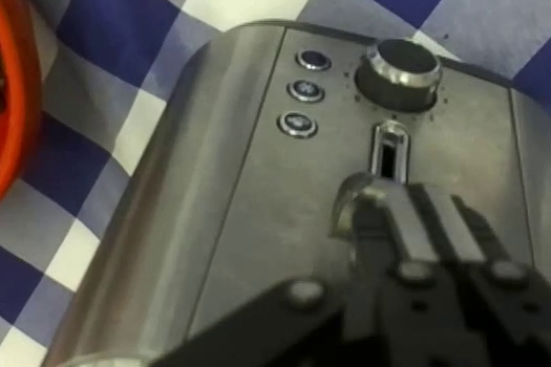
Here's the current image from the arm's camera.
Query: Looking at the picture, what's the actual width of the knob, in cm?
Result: 2.5
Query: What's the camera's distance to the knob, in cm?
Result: 24.1
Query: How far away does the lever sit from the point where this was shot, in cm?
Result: 23.0
